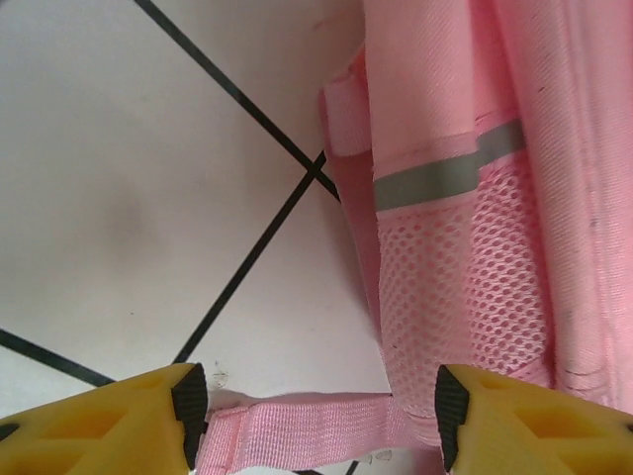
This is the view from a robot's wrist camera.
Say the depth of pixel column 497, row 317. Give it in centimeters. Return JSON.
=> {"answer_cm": 11.5}
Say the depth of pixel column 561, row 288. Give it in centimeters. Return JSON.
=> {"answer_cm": 10.8}
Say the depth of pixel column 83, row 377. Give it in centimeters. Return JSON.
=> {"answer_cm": 11.7}
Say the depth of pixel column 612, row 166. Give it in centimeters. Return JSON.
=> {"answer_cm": 10.0}
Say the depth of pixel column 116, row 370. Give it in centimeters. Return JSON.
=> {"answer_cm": 12.1}
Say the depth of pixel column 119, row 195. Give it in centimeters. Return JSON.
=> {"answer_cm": 11.6}
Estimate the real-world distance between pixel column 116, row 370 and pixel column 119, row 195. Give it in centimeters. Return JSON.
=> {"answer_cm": 5.4}
